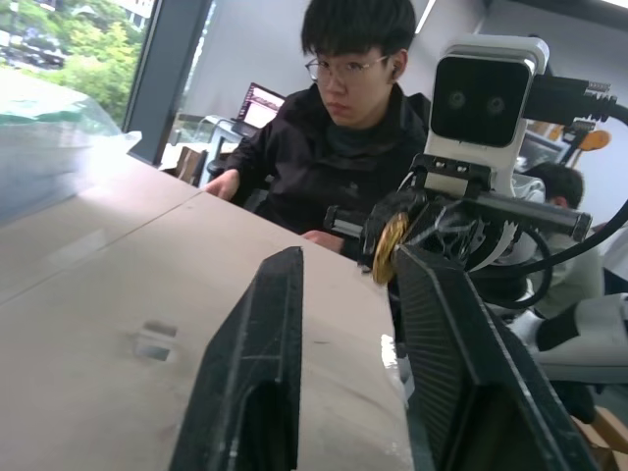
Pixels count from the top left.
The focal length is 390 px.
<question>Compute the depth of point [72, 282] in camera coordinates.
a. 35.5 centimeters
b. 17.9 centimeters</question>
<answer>a</answer>
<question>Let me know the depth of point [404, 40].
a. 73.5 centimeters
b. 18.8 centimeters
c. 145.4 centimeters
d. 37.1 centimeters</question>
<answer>a</answer>
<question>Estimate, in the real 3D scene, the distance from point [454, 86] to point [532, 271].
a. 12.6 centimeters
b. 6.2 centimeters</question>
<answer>a</answer>
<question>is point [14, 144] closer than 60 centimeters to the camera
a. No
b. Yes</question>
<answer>b</answer>
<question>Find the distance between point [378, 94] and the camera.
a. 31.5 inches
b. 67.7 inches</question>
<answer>a</answer>
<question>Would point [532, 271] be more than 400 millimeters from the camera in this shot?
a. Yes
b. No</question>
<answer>b</answer>
